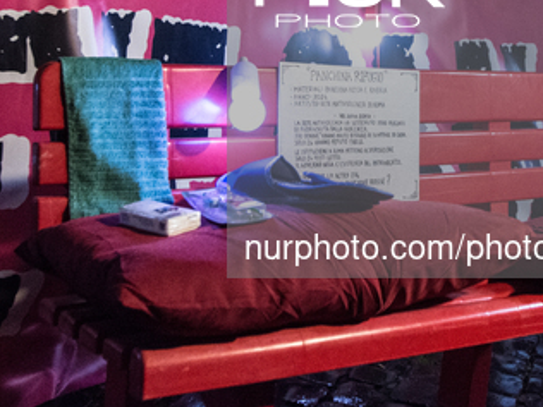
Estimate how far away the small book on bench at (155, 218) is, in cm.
166.7
